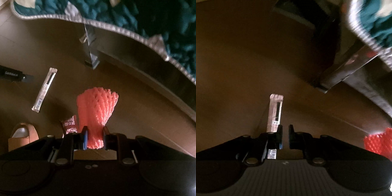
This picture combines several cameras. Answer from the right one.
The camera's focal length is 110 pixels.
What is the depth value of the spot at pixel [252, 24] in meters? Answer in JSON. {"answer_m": 0.307}
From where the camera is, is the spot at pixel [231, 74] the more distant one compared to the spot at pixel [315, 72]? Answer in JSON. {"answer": false}
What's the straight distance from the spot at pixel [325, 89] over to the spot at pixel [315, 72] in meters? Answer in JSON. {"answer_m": 0.057}
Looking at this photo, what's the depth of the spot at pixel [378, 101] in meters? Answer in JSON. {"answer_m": 0.265}
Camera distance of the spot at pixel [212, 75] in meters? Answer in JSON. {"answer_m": 0.234}
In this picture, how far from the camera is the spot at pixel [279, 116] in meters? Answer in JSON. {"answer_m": 0.254}
